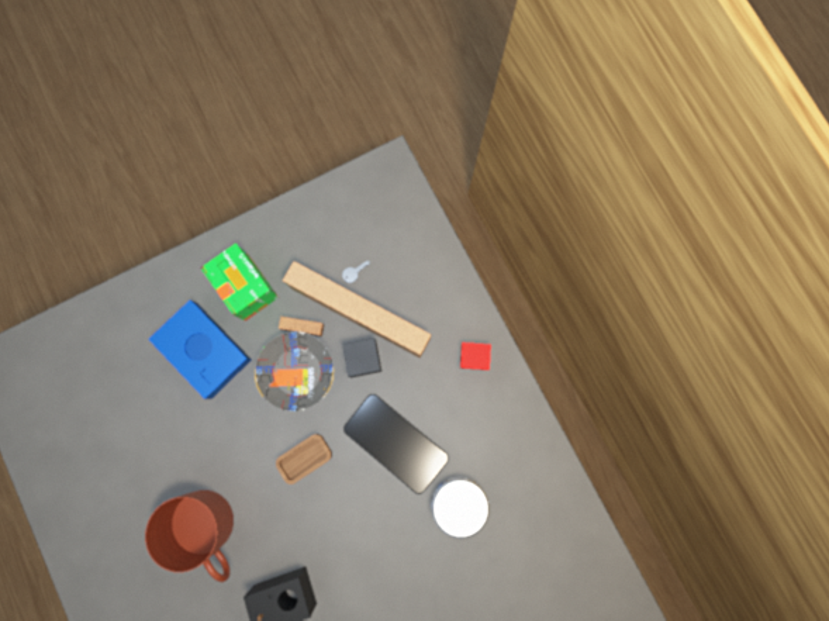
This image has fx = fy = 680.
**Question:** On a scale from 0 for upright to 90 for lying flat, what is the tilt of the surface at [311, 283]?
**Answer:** 89 degrees

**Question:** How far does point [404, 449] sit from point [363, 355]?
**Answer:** 159 millimeters

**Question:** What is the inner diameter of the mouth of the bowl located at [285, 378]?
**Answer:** 119 millimeters

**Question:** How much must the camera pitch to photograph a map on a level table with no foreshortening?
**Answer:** 8 degrees

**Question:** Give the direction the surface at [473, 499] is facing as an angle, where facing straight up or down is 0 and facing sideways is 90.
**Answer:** 0 degrees

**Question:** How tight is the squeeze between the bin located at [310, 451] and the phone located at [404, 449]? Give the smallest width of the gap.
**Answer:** 32 millimeters

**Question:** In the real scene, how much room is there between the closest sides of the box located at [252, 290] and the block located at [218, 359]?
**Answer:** 34 millimeters

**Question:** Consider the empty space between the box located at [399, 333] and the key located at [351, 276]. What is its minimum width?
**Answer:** 19 millimeters

